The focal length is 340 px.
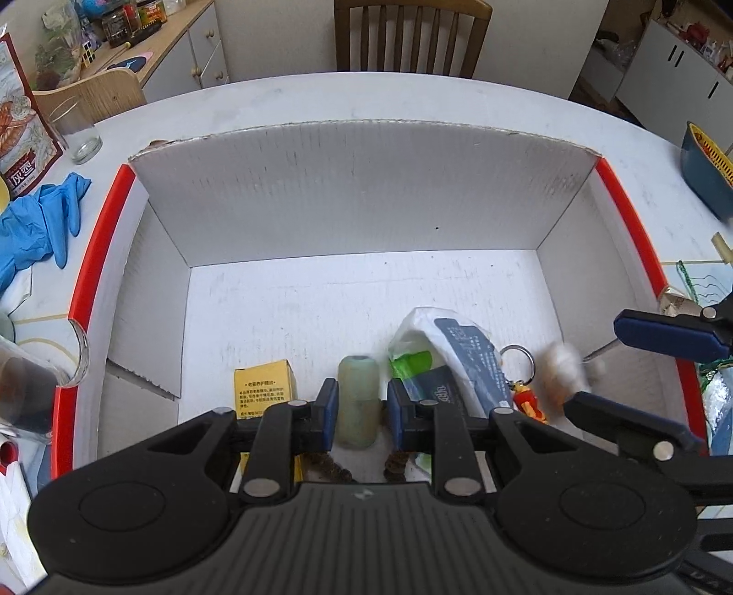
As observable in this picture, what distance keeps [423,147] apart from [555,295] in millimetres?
151

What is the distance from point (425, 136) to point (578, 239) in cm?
12.7

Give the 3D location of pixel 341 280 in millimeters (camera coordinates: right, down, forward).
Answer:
(-15, -17, 235)

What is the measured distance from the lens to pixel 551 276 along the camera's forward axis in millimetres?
234

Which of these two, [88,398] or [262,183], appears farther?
[262,183]

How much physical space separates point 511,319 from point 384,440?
0.402ft

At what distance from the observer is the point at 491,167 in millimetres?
178

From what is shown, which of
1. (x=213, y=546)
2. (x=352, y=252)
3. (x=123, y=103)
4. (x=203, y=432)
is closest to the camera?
(x=213, y=546)

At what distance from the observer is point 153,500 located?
4.8 cm

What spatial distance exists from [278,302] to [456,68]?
1054mm

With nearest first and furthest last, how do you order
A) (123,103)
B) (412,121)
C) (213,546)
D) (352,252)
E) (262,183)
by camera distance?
(213,546) < (412,121) < (262,183) < (352,252) < (123,103)

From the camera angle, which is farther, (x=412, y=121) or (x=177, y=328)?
(x=177, y=328)

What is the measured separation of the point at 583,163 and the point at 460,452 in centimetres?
19.2

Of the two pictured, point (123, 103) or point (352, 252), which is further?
point (123, 103)

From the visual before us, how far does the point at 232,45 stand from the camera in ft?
2.468

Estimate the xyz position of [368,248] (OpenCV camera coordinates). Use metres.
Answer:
(0.004, -0.040, 0.241)

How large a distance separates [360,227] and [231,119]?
0.232 meters

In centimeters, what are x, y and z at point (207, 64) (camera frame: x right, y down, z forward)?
(-38.0, -58.9, 62.2)

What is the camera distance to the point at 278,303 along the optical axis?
0.742ft

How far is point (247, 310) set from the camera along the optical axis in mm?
223

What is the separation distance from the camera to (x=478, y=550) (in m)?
0.042

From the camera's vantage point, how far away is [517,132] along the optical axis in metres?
0.156

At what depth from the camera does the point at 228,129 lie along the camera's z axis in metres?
0.310
